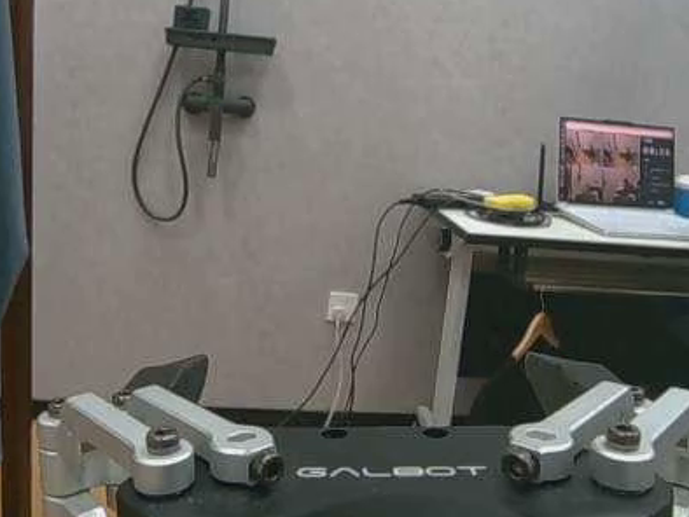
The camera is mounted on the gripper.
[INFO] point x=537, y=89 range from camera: 195 centimetres
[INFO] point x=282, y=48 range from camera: 184 centimetres
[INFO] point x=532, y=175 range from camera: 201 centimetres
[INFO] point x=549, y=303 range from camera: 159 centimetres
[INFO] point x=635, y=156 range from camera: 185 centimetres
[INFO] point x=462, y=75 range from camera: 191 centimetres
